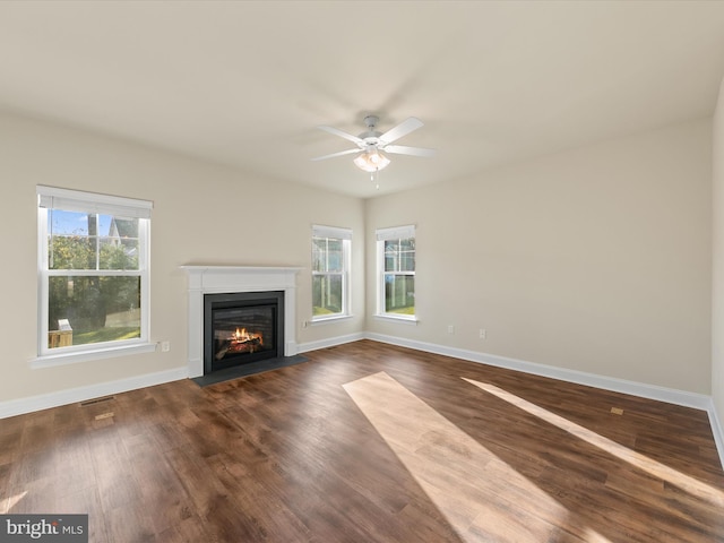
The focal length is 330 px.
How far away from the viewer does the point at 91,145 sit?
10.9 feet

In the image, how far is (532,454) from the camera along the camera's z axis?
2307mm

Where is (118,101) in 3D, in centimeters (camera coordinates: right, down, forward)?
(-203, -142, 271)

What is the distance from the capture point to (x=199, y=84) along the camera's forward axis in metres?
2.46

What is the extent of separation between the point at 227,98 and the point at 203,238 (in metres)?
2.00

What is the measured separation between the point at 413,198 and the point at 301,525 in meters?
4.69

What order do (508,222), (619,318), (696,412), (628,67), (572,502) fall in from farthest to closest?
(508,222), (619,318), (696,412), (628,67), (572,502)

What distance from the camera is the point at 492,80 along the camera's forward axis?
2.42 metres

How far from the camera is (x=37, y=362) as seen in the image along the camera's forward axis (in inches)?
119

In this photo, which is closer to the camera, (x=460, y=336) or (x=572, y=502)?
(x=572, y=502)

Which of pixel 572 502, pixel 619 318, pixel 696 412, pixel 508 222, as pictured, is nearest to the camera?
pixel 572 502

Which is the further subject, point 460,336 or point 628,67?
point 460,336

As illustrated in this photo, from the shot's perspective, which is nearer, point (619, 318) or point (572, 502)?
point (572, 502)

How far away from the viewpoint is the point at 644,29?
193 cm

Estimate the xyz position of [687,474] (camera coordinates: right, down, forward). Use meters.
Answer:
(2.07, 1.29, 2.07)

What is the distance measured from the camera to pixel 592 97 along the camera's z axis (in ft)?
8.73

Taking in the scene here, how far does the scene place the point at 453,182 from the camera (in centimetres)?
493

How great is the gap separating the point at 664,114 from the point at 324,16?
3159 mm

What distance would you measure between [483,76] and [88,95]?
3108 millimetres

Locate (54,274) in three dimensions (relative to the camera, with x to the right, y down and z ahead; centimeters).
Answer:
(-301, 3, 318)

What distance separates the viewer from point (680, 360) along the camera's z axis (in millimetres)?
3160

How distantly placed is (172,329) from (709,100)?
18.7ft

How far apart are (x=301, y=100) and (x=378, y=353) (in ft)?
12.2
